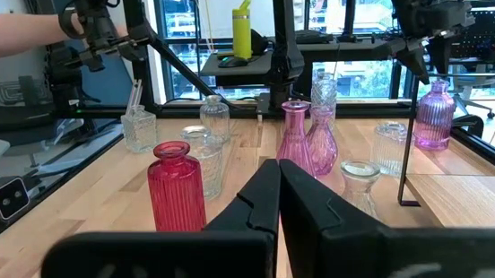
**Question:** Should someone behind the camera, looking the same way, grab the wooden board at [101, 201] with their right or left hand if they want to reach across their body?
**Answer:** Right.

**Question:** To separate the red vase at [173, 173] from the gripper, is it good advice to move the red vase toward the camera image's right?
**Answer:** No.

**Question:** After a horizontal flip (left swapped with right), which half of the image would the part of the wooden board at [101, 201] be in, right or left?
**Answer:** Right.

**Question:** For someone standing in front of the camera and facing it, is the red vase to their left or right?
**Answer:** Right.

